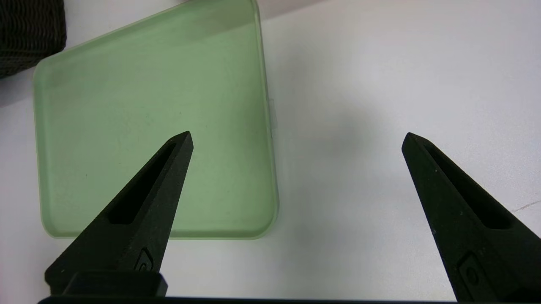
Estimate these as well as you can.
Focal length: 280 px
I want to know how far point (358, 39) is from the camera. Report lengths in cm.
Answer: around 25.5 centimeters
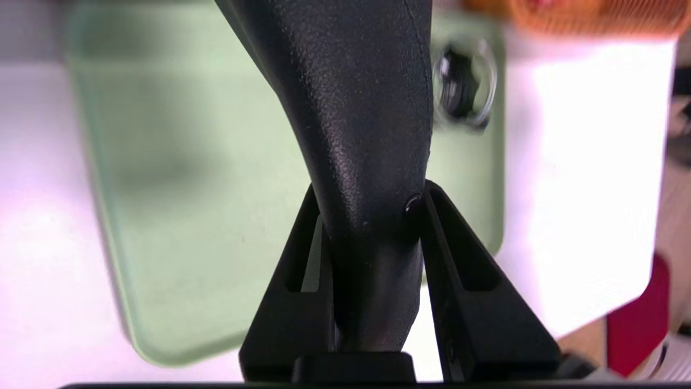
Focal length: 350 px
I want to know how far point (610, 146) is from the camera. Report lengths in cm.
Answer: around 52.4 centimeters
